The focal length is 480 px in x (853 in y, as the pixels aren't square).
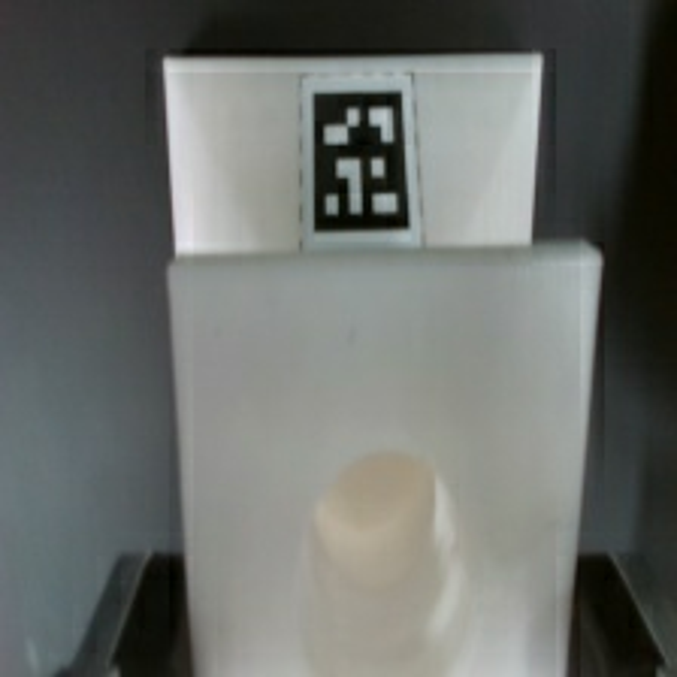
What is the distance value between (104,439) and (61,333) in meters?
0.020

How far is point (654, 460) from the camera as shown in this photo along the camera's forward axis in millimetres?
144

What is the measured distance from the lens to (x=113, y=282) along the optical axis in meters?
0.129

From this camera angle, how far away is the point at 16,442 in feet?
0.442

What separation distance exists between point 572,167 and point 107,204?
0.124m

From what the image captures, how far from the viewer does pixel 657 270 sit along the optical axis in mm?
135

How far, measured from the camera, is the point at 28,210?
0.412 feet

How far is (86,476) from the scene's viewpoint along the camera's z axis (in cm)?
13.7

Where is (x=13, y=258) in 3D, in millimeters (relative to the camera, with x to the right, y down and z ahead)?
(-88, -11, 127)

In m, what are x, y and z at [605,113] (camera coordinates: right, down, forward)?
(0.070, -0.033, 0.128)

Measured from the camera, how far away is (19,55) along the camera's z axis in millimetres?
119

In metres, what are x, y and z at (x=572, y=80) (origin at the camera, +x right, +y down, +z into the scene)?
(0.060, -0.037, 0.126)

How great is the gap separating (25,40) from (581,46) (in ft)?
0.464

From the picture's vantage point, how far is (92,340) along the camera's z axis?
13.2 centimetres

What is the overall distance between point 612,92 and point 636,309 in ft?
0.117

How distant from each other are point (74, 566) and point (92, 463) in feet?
0.065

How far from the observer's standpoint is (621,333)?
13.7cm

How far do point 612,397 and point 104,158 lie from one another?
0.479ft
